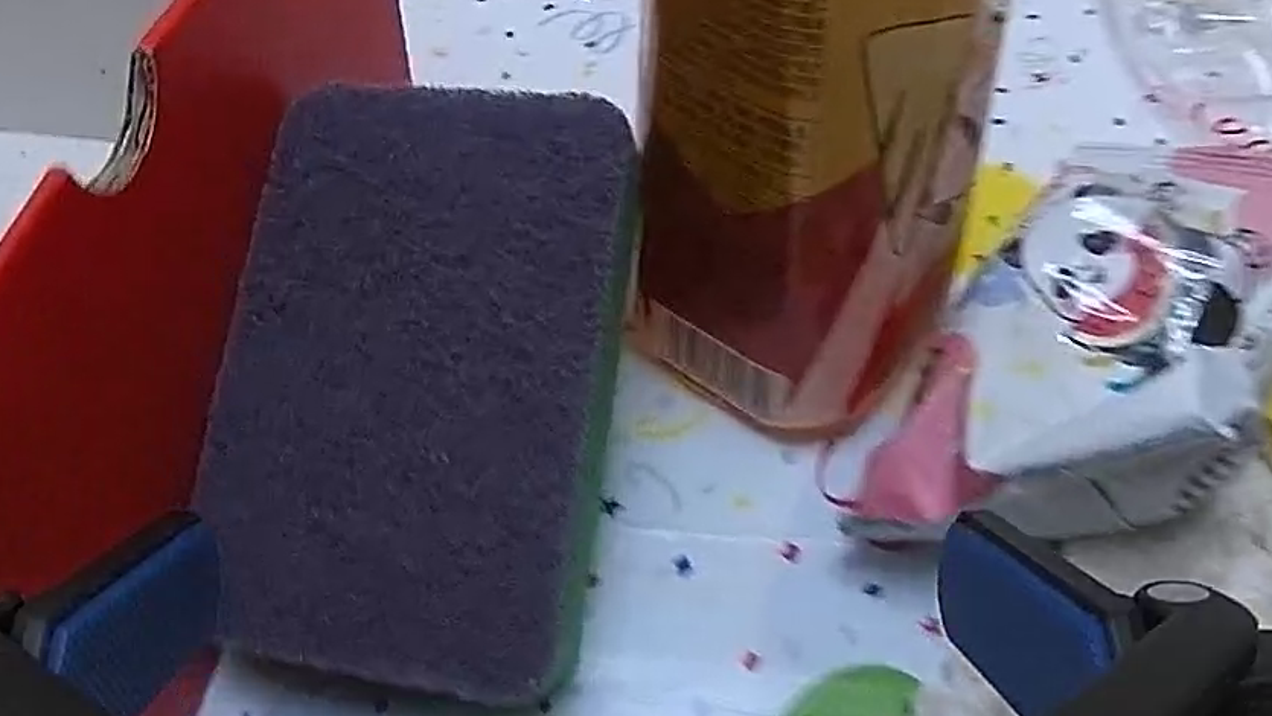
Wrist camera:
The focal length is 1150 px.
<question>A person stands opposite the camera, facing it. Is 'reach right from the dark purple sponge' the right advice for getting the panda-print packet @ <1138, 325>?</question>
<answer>no</answer>
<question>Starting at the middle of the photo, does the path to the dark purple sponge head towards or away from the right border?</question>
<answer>away from</answer>
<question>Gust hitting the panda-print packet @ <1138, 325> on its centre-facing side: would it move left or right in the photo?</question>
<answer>right</answer>
